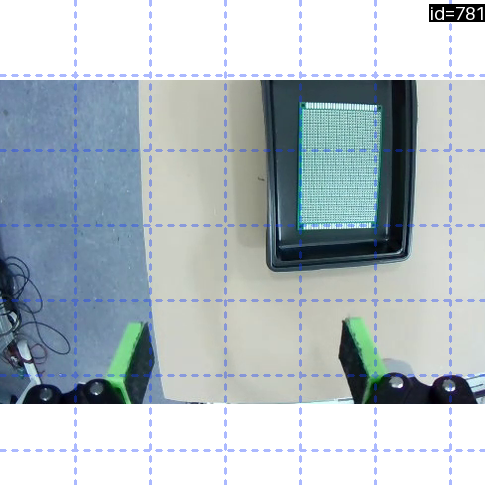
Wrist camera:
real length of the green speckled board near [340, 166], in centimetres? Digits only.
11.9

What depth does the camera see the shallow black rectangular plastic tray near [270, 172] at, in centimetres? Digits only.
29.2

